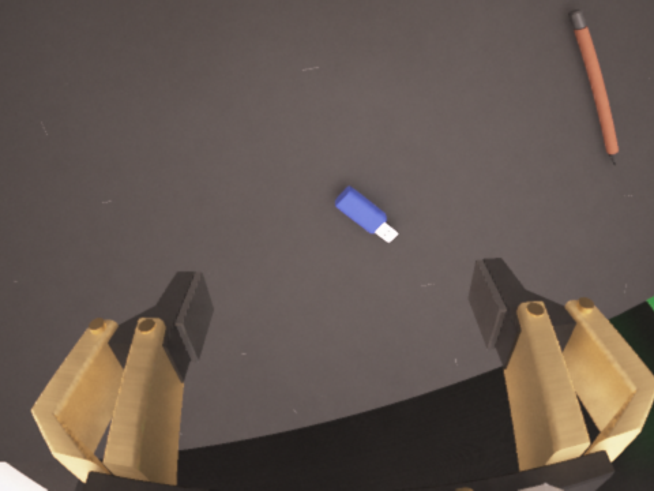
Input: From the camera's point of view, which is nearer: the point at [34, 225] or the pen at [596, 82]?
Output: The pen at [596, 82] is nearer the lens.
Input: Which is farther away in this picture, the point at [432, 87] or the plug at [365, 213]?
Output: The plug at [365, 213], by depth.
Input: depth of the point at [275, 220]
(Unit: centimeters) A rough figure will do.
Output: The point at [275, 220] sits about 24 cm away.
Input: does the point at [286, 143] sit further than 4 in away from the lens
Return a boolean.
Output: true
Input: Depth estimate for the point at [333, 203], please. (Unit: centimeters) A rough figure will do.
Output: That's 24 cm.
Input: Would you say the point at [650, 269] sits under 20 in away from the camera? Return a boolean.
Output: true
